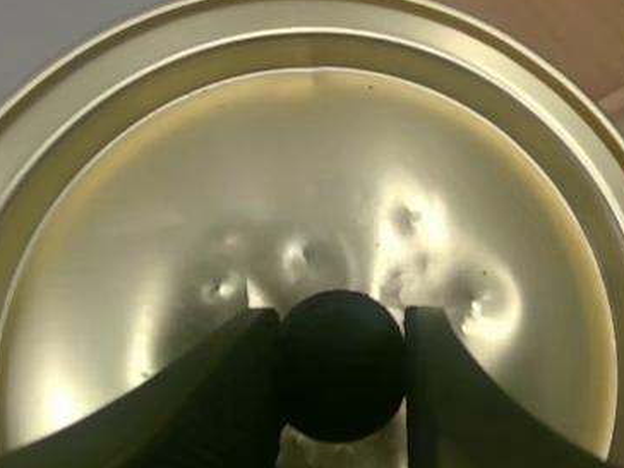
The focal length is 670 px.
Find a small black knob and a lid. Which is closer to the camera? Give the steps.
Small black knob: pixel (342, 343), depth ~ 11.9 cm
Lid: pixel (254, 146), depth ~ 14.8 cm
Depths: 11.9 < 14.8
Closer: small black knob
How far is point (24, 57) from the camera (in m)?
0.29
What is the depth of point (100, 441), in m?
0.07
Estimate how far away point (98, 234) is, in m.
0.14
